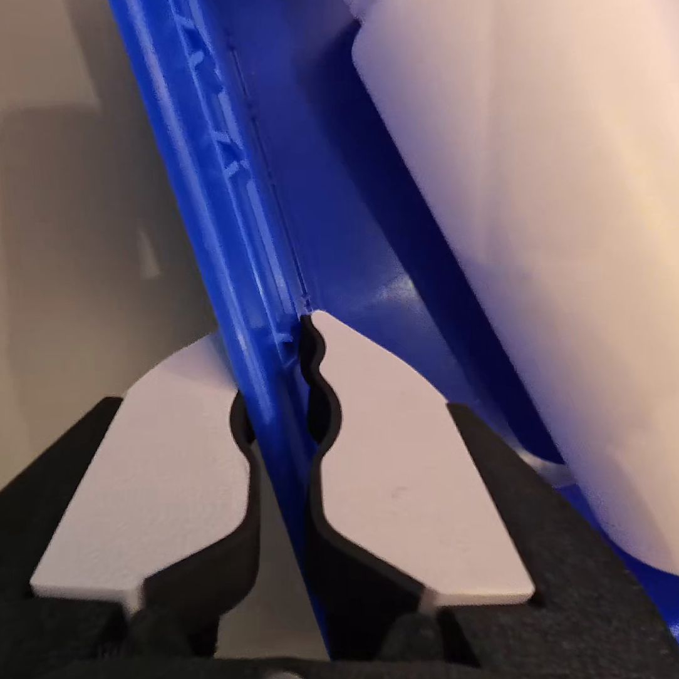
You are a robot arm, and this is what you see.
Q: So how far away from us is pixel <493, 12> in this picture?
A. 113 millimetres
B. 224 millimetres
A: A. 113 millimetres
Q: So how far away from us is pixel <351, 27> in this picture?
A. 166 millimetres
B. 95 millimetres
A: A. 166 millimetres
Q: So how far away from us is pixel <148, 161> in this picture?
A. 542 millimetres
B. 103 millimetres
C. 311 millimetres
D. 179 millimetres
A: D. 179 millimetres
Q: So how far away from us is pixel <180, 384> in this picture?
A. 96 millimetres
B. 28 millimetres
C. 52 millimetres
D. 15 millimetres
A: A. 96 millimetres
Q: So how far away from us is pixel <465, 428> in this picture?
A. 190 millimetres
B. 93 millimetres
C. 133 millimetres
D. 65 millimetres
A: B. 93 millimetres
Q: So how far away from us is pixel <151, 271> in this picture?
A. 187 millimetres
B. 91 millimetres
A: A. 187 millimetres
